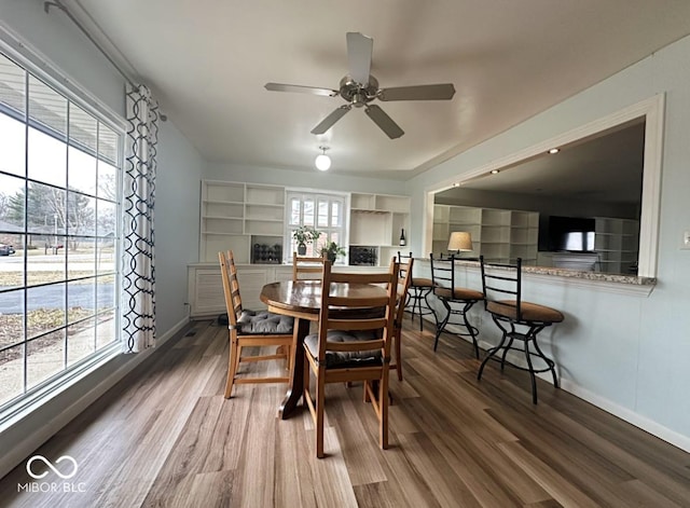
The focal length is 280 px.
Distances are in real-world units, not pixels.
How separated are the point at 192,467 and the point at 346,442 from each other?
0.80m

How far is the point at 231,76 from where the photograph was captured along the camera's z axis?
7.07ft

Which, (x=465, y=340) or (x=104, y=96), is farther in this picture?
(x=465, y=340)

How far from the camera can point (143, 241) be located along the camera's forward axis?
7.52 ft

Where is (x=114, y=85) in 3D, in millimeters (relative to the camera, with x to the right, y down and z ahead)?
(-1716, -1254, 2086)

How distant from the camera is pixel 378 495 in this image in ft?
4.15

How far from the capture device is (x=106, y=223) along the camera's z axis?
216 centimetres

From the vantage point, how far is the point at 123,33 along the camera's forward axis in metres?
1.75

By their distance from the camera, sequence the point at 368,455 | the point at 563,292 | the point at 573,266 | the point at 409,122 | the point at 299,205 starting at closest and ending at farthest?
the point at 368,455, the point at 563,292, the point at 409,122, the point at 299,205, the point at 573,266

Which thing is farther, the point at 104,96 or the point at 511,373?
the point at 511,373

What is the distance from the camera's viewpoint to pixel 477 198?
566 centimetres

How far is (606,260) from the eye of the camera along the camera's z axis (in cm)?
627

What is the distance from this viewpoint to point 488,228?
5.67 metres

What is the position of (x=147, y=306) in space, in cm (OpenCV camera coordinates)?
(-163, 44, 230)

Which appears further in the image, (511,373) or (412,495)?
(511,373)

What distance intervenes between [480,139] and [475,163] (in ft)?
0.98

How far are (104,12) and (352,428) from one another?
2832 mm

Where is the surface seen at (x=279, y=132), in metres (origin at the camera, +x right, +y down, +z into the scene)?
(-0.75, -1.39, 3.20)

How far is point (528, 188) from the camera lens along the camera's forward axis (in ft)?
17.6

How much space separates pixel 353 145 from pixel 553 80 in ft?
6.77

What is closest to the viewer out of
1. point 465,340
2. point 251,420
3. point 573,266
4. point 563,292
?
point 251,420

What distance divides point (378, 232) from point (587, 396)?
149 inches

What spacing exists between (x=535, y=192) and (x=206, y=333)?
255 inches
